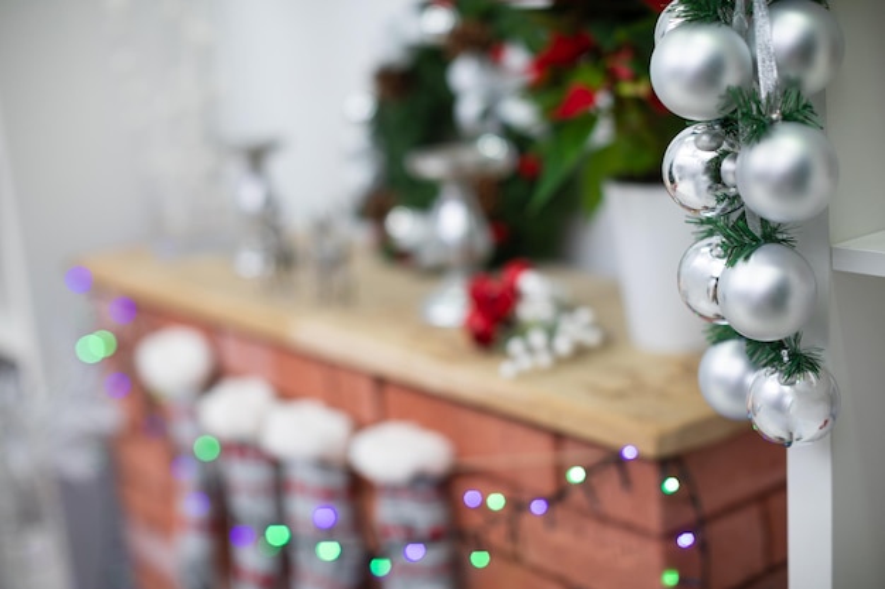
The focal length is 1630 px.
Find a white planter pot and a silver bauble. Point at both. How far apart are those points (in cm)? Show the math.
White planter pot: pixel (652, 267), depth ≈ 138.3 cm
Silver bauble: pixel (700, 69), depth ≈ 101.5 cm
Offset in the image plane ≈ 11.8 cm
Depth offset = 138.3 - 101.5 = 36.8 cm
Distance = sqrt(offset in the image plane^2 + depth offset^2) = sqrt(11.8^2 + 36.8^2) = 38.6 cm
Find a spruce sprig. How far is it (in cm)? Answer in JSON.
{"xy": [741, 235], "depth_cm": 104.7}
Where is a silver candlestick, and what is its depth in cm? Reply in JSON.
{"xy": [458, 216], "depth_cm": 157.4}
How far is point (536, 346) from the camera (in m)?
1.397
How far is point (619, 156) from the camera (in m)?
1.375
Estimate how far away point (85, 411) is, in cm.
188.7
